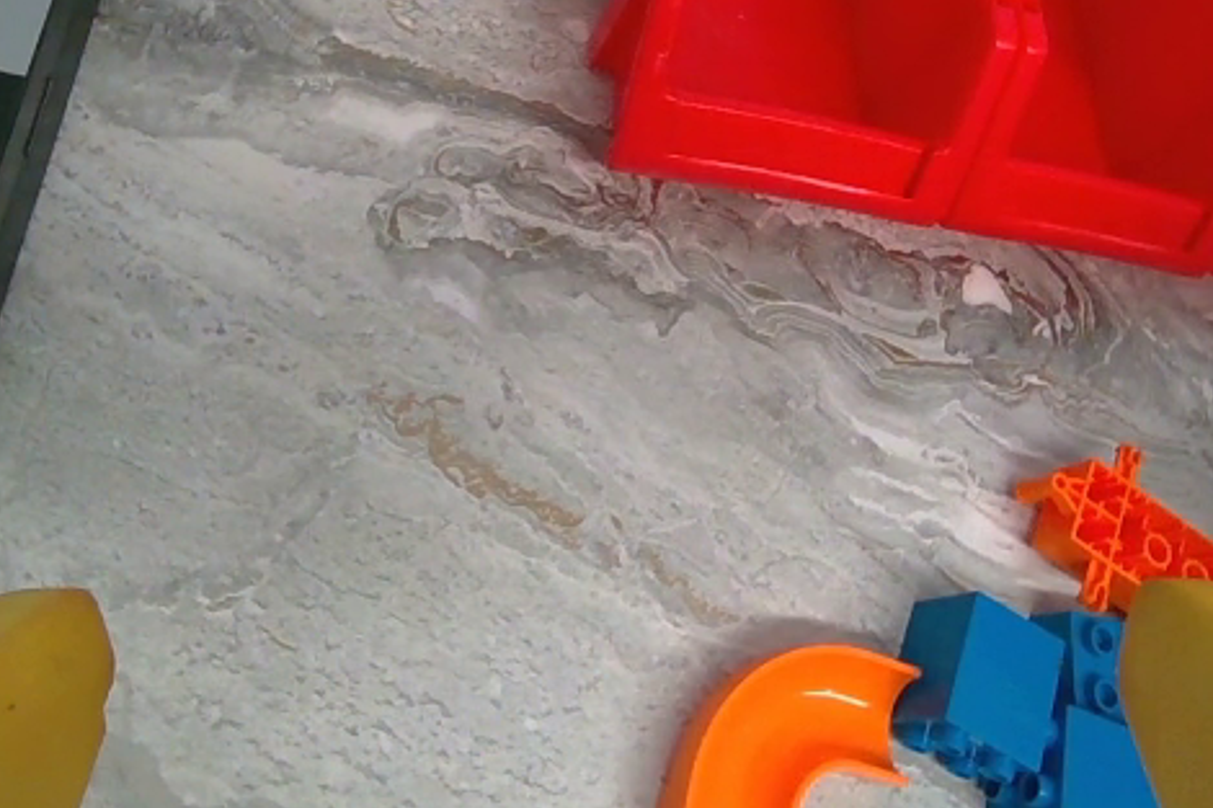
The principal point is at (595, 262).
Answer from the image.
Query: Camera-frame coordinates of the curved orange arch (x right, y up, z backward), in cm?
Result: (5.7, -12.7, -28.0)
